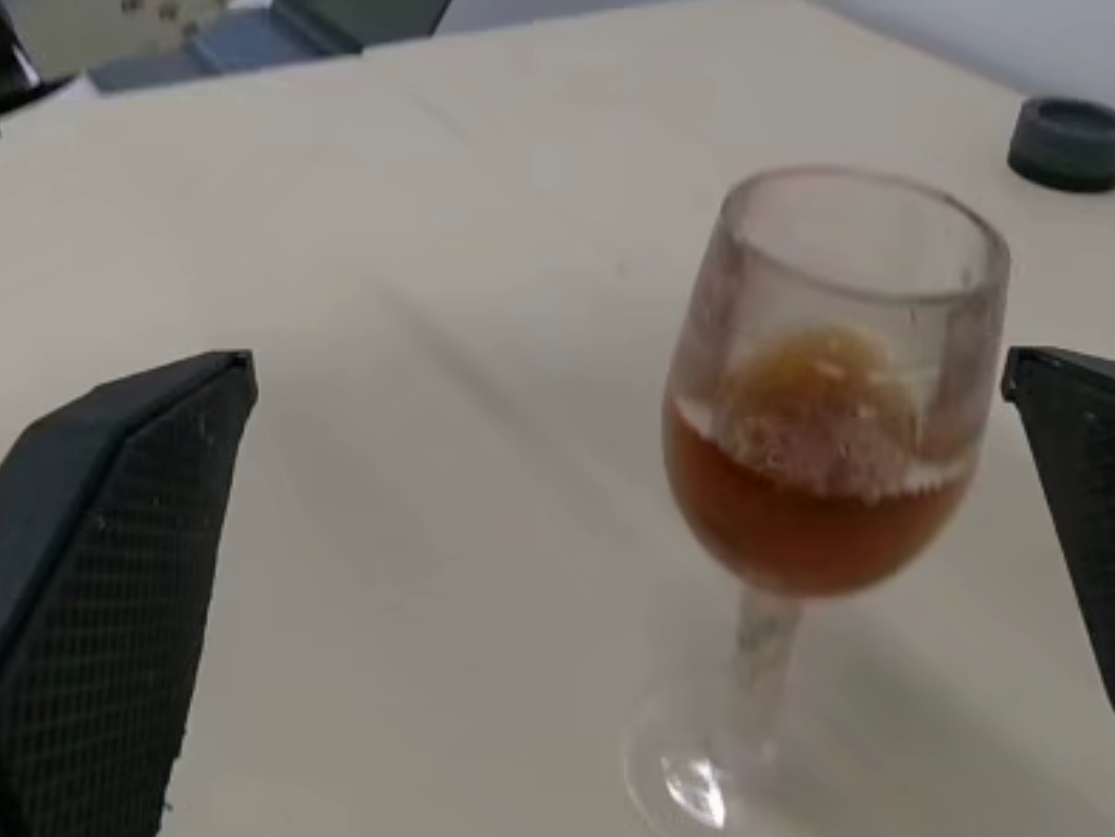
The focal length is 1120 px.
How wide is the drink seen at 801,478, for grasping purposes? In mm, please. Number only. 54
In this picture, how far from the camera is the drink seen at 801,478? In mm, please. Number only. 217
